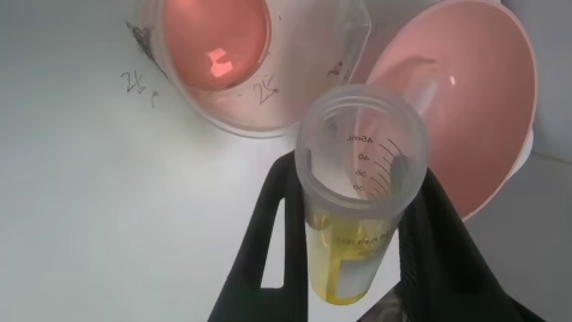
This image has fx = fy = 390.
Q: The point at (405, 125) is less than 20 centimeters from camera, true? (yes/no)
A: Yes.
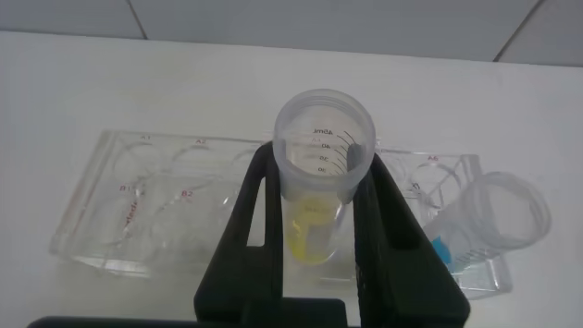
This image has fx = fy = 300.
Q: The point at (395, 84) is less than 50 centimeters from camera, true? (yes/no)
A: Yes.
